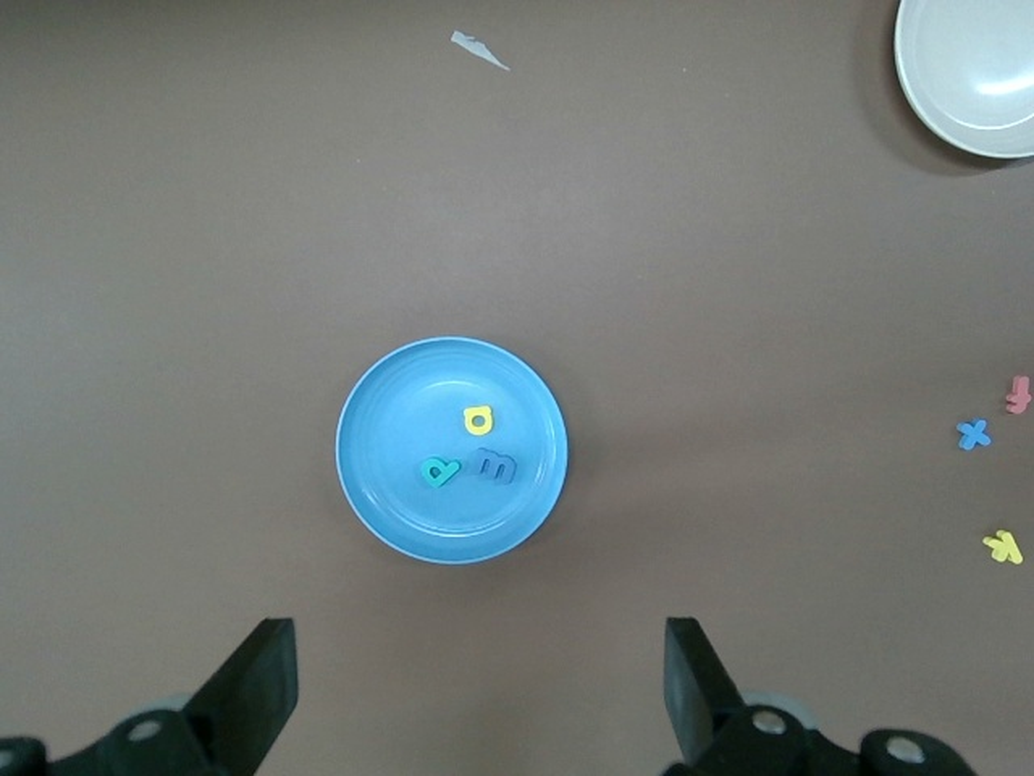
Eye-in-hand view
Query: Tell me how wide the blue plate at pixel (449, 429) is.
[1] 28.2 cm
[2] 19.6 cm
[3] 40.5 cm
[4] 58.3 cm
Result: 2
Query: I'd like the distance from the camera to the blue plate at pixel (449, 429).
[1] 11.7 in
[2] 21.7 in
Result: 2
